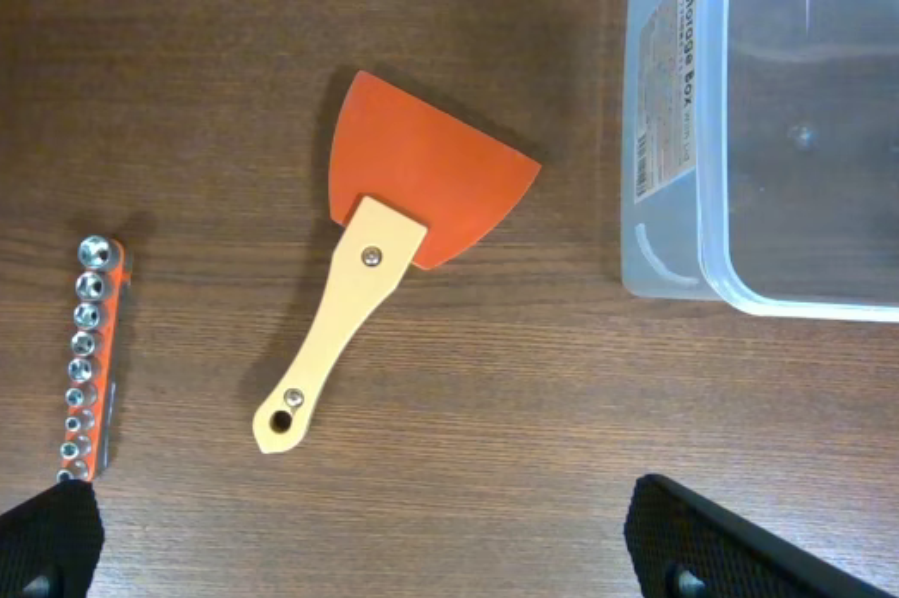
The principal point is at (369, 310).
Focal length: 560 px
Along the camera's axes (x right, y up, z backward), how many cm is the wooden handle from the gripper's fingertips in x, in y, and in z? Make each value positive if it lies on that axis's positive side of the fingertips.
[0.8, 6.8, -16.6]
Give three numbers, x, y, z, in cm: the position of the sticker relative to the camera, with axes x right, y up, z backward.
[11.4, 7.0, -21.5]
With x right, y up, z backward as the camera axes, give the position of the orange scraper relative to the gripper's fingertips in cm.
[3.0, 9.5, -16.8]
